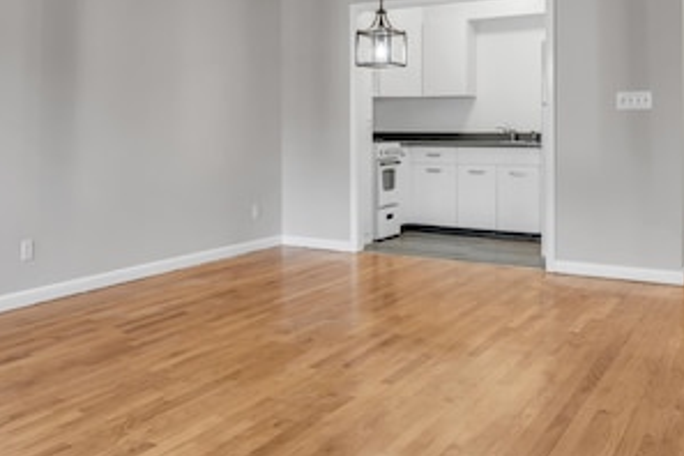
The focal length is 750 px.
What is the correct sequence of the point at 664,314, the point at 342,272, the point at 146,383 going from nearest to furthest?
the point at 146,383 < the point at 664,314 < the point at 342,272

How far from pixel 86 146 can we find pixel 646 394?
11.3ft

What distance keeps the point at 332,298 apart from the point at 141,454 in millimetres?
2455

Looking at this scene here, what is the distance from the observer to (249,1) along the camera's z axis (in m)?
6.31

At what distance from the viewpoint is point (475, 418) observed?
296 centimetres

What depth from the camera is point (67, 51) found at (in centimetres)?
456

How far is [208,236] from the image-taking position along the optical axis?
6018 mm

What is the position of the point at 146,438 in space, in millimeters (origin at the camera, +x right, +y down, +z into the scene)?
(-688, 726, 2620)

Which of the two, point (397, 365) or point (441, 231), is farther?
point (441, 231)

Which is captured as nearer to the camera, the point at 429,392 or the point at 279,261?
the point at 429,392

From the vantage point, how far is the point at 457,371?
11.4ft

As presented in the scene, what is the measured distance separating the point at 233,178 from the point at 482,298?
2370 millimetres

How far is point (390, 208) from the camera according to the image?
7.49 metres

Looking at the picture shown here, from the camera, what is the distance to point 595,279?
5626 millimetres

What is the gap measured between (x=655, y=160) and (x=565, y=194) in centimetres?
63

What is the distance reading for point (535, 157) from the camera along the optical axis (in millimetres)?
7297

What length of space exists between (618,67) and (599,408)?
3.18 metres

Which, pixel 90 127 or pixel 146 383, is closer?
pixel 146 383

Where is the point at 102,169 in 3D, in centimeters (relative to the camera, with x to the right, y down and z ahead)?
(-163, -40, 491)

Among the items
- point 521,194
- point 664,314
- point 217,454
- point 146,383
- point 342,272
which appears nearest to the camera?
point 217,454

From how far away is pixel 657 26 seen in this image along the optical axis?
5.38 metres

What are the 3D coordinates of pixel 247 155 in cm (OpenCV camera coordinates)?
(-83, -64, 643)

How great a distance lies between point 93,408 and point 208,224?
322 cm
